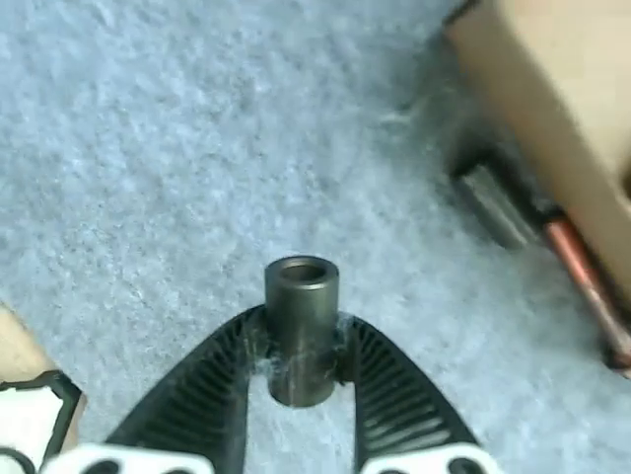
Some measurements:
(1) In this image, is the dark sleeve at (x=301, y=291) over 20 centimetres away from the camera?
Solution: No
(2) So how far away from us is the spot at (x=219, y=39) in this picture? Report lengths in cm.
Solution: About 15 centimetres
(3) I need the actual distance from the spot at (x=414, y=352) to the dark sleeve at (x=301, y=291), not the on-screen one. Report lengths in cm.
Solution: About 10 centimetres
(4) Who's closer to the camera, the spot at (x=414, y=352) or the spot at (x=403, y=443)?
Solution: The spot at (x=403, y=443)
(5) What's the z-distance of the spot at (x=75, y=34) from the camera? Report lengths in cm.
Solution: About 15 centimetres
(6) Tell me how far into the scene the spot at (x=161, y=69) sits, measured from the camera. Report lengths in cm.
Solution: About 16 centimetres
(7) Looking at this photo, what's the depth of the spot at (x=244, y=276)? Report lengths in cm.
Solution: About 18 centimetres
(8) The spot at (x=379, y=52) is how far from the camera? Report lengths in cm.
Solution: About 15 centimetres
